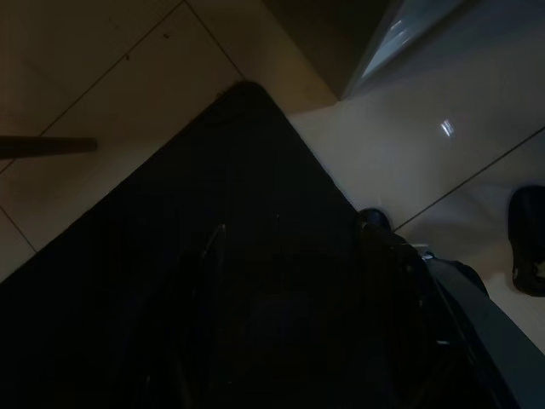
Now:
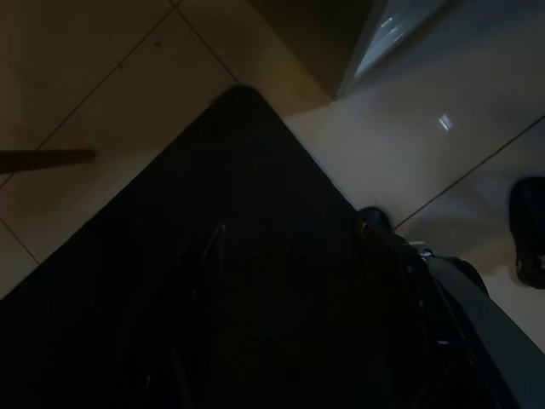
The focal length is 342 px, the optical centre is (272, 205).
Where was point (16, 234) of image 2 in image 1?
[14, 221]
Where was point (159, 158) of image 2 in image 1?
[162, 151]
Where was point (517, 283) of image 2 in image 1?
[513, 290]
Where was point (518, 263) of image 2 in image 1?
[514, 270]
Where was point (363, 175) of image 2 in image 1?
[365, 177]
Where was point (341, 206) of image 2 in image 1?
[341, 206]
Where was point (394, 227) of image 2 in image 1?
[394, 229]
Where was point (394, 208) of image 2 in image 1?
[394, 210]
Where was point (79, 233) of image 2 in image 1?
[78, 223]
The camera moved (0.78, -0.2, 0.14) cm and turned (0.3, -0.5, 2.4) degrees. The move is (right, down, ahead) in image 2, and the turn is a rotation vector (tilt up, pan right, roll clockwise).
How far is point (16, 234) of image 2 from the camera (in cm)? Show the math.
Same point in image 1: (14, 221)
Lens distortion: small
Without the rotation = (14, 221) rotated by (-0.3, 0.5, -2.4) degrees = (19, 233)
Shift in x = 19 - 16 = 3 px, too small to triangulate
Depth ≈ 77.7 cm
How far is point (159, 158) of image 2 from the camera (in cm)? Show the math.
Same point in image 1: (162, 151)
Lens distortion: small
Without the rotation = (162, 151) rotated by (-0.3, 0.5, -2.4) degrees = (163, 158)
Shift in x = 163 - 159 = 4 px, too small to triangulate
Depth ≈ 67.4 cm
